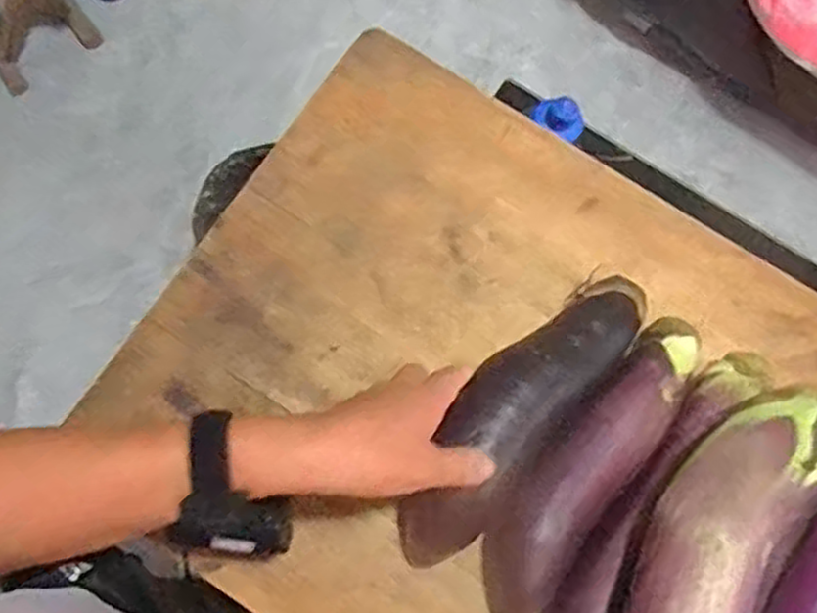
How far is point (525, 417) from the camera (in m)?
0.492
